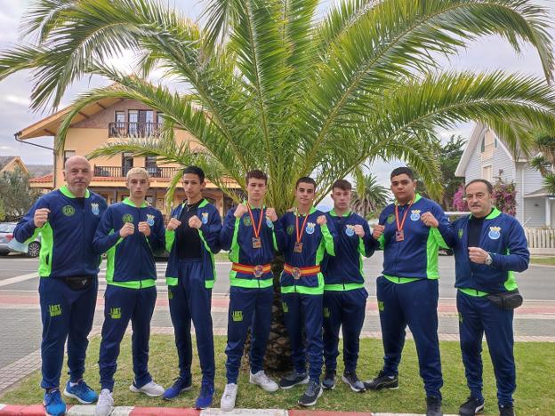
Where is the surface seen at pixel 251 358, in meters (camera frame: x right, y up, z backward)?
(-0.28, -1.58, -4.33)

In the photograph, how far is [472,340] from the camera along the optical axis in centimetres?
379

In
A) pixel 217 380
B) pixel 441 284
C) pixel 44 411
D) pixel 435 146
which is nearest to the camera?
pixel 44 411

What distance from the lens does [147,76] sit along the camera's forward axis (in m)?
5.21

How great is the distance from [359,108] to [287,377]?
9.61 feet

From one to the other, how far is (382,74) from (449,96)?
972mm

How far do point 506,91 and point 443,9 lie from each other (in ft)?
4.35

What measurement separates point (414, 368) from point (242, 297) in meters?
2.45

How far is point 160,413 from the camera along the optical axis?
3.70 m

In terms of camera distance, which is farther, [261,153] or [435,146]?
[435,146]

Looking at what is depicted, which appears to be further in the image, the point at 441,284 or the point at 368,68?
the point at 441,284

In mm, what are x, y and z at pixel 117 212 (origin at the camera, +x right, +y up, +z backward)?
(-1562, -39, -4039)

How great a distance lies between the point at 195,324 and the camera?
3941 mm

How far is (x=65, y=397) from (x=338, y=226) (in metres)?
3.23

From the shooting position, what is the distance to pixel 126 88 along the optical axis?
16.3 ft

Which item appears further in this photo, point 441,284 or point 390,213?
point 441,284

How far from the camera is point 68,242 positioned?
388cm

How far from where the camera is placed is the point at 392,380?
437 centimetres

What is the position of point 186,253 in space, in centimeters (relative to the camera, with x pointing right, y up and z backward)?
(-89, -45, -405)

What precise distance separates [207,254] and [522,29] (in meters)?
3.40

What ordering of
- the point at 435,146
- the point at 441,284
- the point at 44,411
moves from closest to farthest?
the point at 44,411 → the point at 435,146 → the point at 441,284

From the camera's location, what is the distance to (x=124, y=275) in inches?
154

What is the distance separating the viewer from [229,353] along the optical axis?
13.1ft
